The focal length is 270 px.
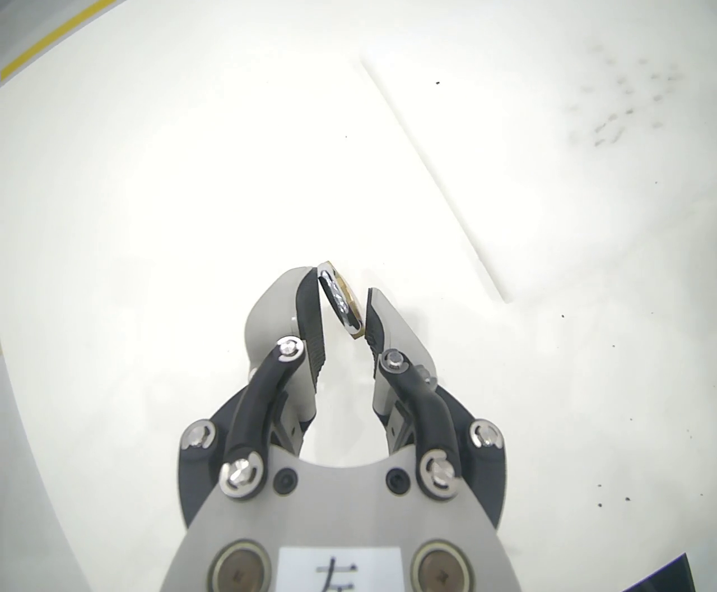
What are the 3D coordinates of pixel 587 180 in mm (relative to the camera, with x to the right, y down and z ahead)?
(155, -76, 165)

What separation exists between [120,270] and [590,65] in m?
0.366

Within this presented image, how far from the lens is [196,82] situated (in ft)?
0.623

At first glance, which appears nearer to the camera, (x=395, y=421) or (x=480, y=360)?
(x=395, y=421)

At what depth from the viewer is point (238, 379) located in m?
0.176

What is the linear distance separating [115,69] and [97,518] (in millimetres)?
352

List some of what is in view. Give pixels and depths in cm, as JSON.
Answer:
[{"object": "lock", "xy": [339, 296], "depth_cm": 12.1}]

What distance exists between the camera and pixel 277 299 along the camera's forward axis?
9.4cm

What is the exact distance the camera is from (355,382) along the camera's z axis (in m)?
0.171

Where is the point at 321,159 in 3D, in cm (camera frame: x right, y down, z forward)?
(-1.9, -9.3, 17.9)

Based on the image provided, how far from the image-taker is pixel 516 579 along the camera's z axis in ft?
0.149

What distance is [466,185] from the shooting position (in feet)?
0.561

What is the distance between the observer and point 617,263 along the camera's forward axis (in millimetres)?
162

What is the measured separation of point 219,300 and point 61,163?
0.590 feet

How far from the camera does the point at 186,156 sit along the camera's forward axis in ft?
0.612

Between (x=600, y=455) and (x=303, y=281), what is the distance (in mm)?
217

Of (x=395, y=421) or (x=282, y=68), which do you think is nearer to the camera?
(x=395, y=421)

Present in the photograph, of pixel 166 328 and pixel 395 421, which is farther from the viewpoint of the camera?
pixel 166 328
